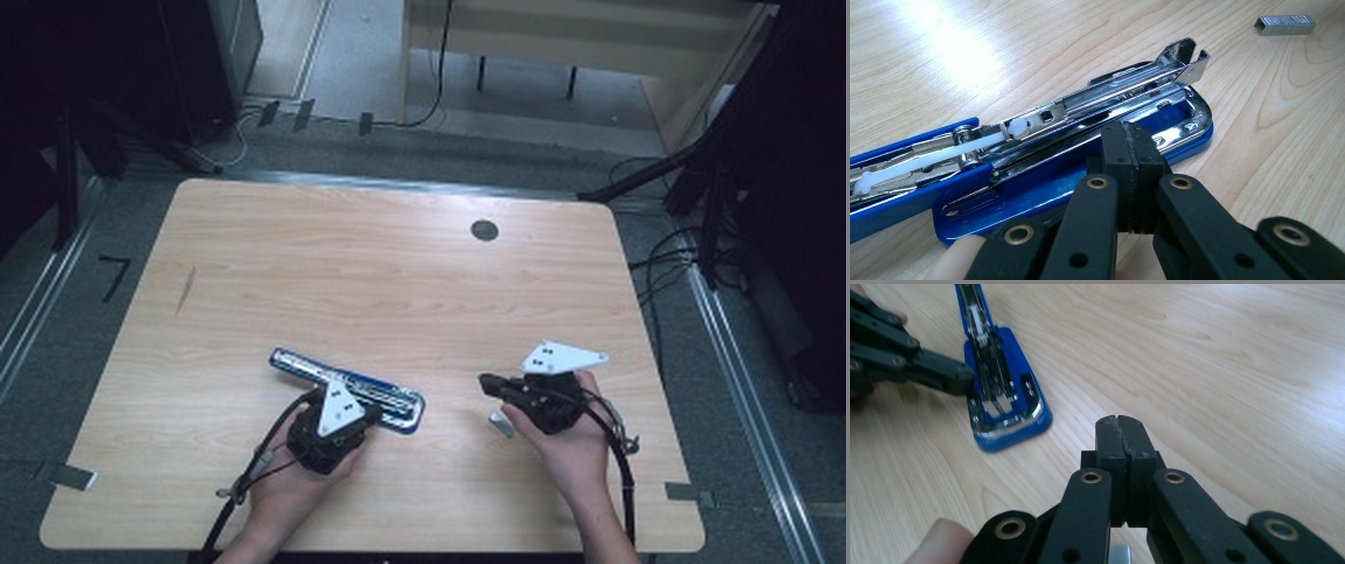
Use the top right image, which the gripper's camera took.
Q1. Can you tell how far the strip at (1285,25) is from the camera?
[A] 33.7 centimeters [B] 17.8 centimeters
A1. B

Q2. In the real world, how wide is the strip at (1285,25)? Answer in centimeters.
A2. 1.3 centimeters.

